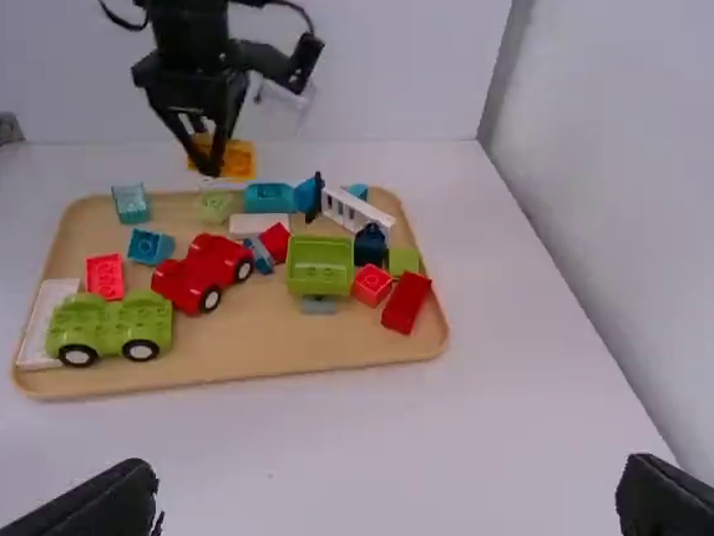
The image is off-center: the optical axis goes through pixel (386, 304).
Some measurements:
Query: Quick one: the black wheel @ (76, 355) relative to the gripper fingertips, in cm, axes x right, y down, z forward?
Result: (-25.7, 0.7, 30.6)
